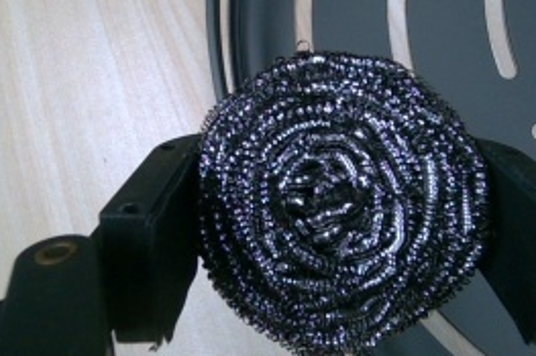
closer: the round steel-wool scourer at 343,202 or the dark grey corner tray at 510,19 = The round steel-wool scourer.
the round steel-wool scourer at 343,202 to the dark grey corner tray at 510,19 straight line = 6 in.
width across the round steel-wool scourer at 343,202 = 2 in.
